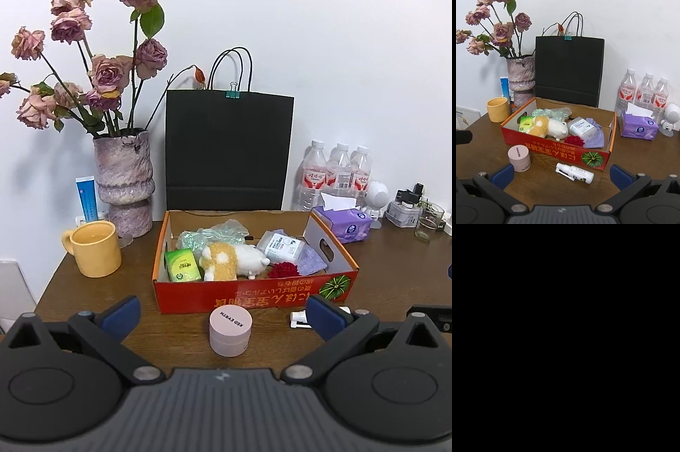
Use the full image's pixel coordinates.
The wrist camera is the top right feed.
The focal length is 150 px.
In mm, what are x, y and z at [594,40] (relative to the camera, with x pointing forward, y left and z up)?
(442, -88, 241)

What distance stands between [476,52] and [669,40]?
29.65 inches

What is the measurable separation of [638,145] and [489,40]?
29.47 inches

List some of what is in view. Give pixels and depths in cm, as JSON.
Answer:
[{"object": "red cardboard box", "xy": [554, 148], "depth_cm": 38.2}, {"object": "purple tissue pack", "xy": [638, 126], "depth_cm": 47.7}, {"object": "white spray bottle", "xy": [576, 172], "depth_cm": 33.3}, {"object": "pink jar", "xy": [519, 156], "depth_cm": 34.1}]

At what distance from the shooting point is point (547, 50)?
0.511 metres

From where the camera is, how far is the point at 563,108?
1.841 ft

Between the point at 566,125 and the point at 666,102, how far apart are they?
18.01 inches

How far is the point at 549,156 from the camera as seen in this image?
411 millimetres

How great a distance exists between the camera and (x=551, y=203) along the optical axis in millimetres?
278

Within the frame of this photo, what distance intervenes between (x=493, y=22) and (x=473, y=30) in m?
0.191

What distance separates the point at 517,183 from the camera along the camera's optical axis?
1.051ft

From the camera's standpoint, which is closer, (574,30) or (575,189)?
(575,189)

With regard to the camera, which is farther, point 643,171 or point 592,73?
point 592,73

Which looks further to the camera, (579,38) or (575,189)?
(579,38)

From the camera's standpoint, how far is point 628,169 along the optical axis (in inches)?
14.75

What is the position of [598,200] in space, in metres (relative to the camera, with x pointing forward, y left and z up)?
(0.288, -0.072, -0.202)

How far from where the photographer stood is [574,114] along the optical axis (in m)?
0.580

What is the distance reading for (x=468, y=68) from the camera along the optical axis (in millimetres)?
825
